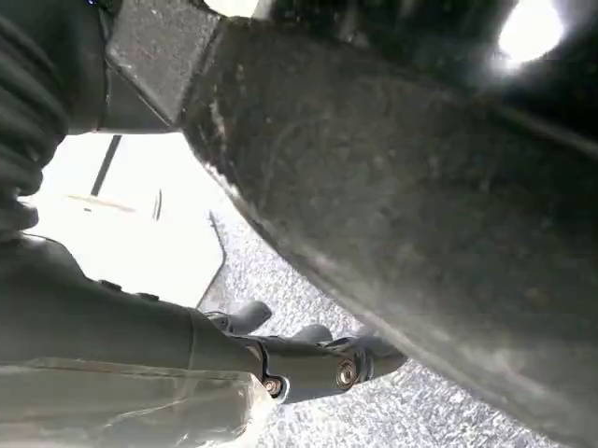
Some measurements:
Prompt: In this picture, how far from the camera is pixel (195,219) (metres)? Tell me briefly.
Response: Judging by eye, pixel (195,219) is 1.198 m from the camera.

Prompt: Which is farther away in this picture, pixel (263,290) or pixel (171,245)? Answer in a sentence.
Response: Depth comparison of pixel (263,290) and pixel (171,245): the farther is pixel (171,245).

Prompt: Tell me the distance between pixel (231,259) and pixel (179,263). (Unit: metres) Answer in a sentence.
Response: Taking depth into account, pixel (231,259) and pixel (179,263) are 0.147 m apart.

